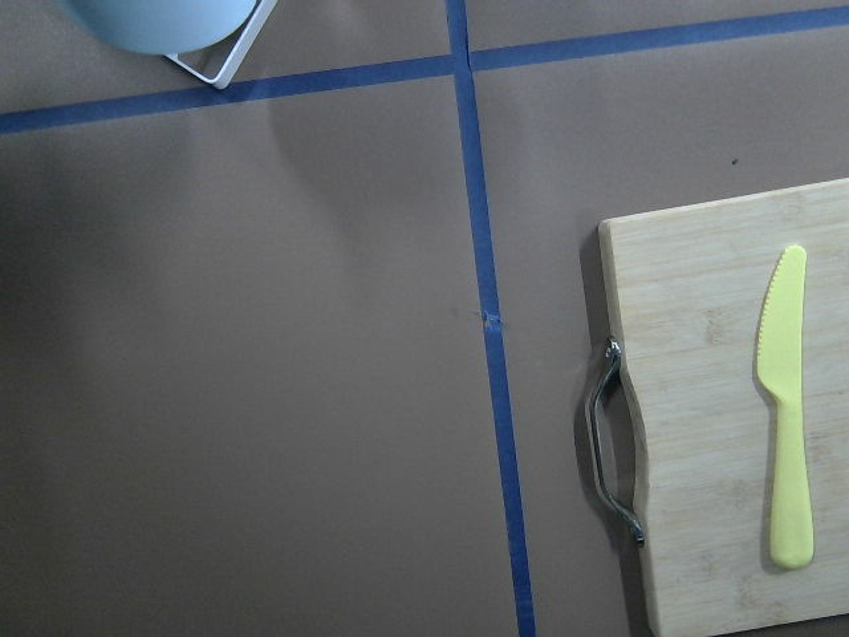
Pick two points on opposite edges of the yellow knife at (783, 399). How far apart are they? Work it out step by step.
Physical size ≈ 16.3 cm
Edge pixels: (779, 261), (788, 568)
Size in pixels = sqrt((788 - 779)^2 + (568 - 261)^2) = 307 px
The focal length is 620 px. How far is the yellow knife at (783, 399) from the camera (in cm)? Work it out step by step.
Depth = focal length * physical size / size in pixels = 620 * 16.3 / 307 = 32.9 cm
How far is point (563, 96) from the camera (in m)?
0.315
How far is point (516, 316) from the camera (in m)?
0.326
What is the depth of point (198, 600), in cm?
33.6
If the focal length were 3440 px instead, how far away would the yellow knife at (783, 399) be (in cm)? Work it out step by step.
Depth = focal length * physical size / size in pixels = 3440 * 16.3 / 307 = 182.6 cm
